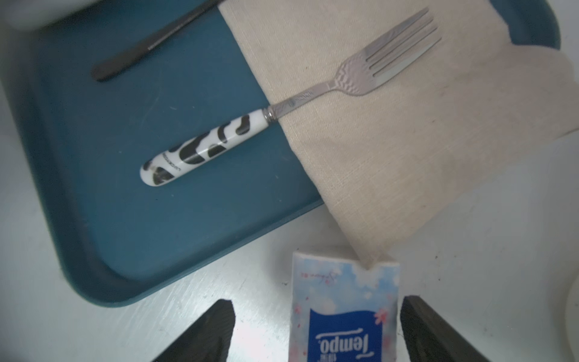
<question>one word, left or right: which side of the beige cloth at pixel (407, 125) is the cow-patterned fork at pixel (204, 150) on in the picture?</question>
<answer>left</answer>
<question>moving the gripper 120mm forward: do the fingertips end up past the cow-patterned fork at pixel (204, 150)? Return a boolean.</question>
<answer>true</answer>
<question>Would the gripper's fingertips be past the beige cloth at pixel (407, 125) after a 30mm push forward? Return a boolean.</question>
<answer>false</answer>
